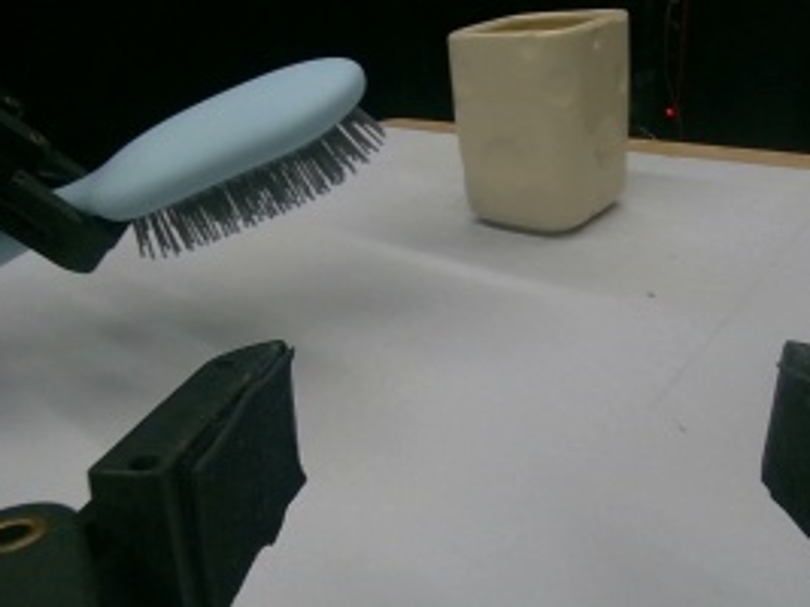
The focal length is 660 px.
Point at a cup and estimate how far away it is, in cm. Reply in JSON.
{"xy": [538, 65], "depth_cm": 32.7}
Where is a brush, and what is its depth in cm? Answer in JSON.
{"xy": [271, 144], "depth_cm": 24.5}
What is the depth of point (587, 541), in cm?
19.2
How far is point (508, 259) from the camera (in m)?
0.36
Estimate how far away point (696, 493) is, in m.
0.20
